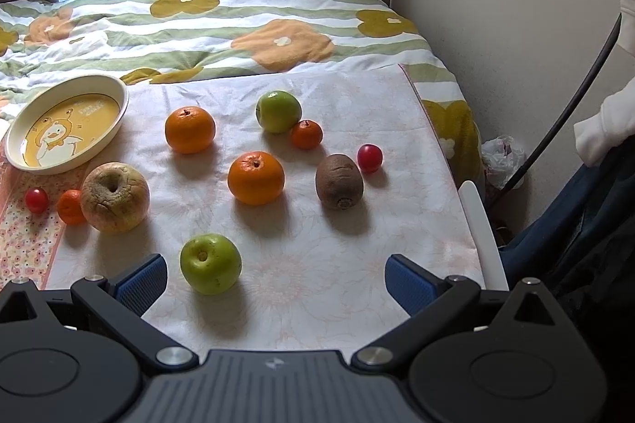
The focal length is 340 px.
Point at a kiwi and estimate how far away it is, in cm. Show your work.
Location: (338, 181)
Edge pixels: (315, 181), (363, 181)
Size in the image = 363 - 315 = 48 px
Actual size ≈ 4.8 cm
Depth = focal length * actual size / size in the image = 340 * 4.8 / 48 = 34.0 cm
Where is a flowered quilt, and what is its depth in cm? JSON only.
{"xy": [287, 32], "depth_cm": 95.6}
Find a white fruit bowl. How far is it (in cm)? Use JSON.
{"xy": [74, 119], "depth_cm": 43.9}
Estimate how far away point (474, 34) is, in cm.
87.5
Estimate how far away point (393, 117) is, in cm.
44.5
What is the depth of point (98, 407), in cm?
3.9
